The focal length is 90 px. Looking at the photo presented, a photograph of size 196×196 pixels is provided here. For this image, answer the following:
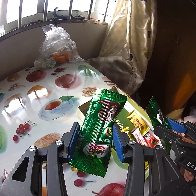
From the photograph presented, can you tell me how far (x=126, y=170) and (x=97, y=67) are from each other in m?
0.58

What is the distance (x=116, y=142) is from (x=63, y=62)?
440mm

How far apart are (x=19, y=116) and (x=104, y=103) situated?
0.26 meters

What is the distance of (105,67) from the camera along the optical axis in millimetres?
588

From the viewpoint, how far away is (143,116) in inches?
9.95

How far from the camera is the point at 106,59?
583mm

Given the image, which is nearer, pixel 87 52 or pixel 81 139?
pixel 81 139

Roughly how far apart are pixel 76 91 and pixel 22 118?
19.6 centimetres

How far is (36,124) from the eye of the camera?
19.8cm

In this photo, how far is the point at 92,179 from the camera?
0.468 ft

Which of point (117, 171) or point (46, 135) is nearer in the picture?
point (117, 171)

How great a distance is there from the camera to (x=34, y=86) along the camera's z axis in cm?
28.6

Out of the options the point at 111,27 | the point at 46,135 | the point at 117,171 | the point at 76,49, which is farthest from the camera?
the point at 111,27

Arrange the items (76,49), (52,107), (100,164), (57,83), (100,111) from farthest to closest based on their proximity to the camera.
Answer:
1. (76,49)
2. (57,83)
3. (52,107)
4. (100,111)
5. (100,164)

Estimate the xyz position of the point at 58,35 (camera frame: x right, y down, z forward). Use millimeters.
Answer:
(-156, -254, 286)

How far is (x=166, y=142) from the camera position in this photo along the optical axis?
0.340 feet

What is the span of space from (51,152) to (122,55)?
67.0 centimetres

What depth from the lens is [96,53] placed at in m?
0.66

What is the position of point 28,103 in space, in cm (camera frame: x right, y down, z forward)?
(-21.7, 1.6, 23.3)

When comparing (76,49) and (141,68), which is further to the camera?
(141,68)

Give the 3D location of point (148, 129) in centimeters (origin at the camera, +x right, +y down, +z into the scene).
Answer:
(14.7, 8.9, 23.1)

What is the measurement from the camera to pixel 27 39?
29.1cm

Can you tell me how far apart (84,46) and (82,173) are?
662 millimetres
